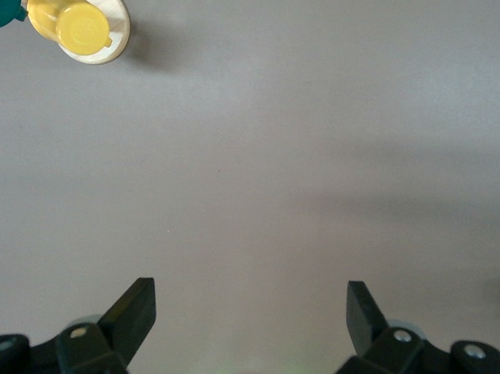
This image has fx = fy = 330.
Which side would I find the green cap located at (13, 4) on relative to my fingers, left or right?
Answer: Should be left.
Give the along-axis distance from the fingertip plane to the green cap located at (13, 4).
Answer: Approx. 16.9 centimetres.
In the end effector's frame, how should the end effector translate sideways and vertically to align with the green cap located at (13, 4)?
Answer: Move the gripper 24.0 centimetres left and 21.4 centimetres up.
